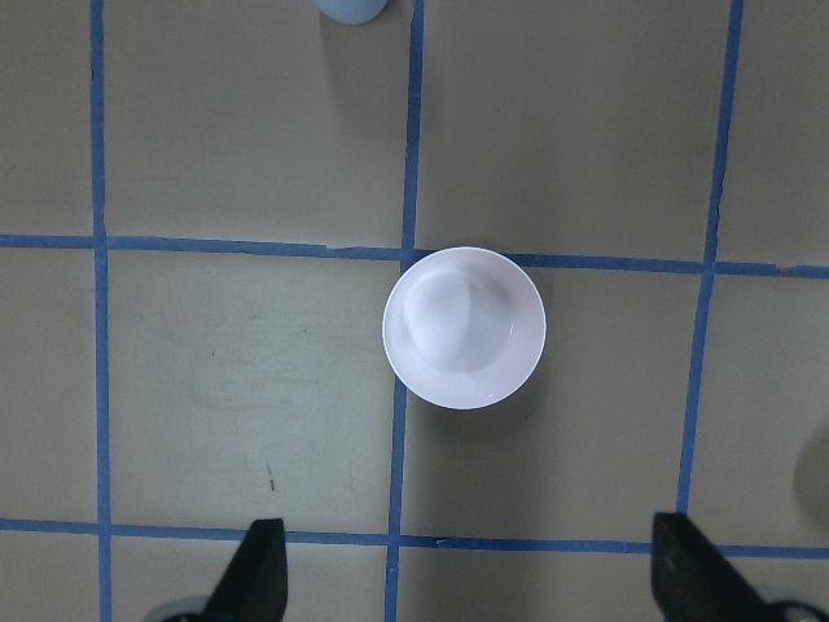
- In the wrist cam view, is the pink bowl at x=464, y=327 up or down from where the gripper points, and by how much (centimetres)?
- Up: 1.0 centimetres
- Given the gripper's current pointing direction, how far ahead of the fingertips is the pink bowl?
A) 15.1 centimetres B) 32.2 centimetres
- B
